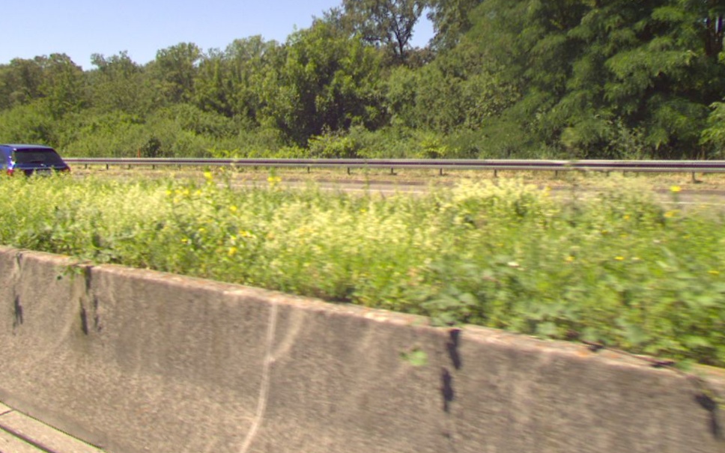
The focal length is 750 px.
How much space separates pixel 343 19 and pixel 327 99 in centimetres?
4366

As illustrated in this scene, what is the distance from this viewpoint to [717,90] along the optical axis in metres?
24.5

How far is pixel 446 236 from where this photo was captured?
367 centimetres

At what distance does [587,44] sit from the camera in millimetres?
25802

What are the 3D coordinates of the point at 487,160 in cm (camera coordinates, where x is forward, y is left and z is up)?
(2691, -442, 232)

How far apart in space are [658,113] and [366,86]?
15.4 metres

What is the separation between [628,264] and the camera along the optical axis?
126 inches

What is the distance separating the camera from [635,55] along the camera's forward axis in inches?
872

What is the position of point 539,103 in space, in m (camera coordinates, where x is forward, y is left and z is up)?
(24.75, -5.77, 3.95)

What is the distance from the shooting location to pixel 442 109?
32.1 m

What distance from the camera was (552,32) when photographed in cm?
2520

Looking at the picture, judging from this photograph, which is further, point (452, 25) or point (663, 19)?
point (452, 25)

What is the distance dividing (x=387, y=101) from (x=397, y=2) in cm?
4083

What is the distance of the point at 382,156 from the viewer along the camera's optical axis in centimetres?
3076

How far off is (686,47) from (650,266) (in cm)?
2160

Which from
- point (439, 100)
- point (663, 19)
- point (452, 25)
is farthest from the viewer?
point (452, 25)

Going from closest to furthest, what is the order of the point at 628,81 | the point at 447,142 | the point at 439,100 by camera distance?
the point at 628,81
the point at 447,142
the point at 439,100

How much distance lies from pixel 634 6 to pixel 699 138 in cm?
479

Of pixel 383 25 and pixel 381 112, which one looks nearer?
pixel 381 112

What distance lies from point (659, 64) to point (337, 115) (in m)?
15.4

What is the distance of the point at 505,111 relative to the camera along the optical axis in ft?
86.9

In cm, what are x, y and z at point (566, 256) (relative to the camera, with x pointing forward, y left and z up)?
(321, -84, -11)

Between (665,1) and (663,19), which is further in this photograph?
(663,19)
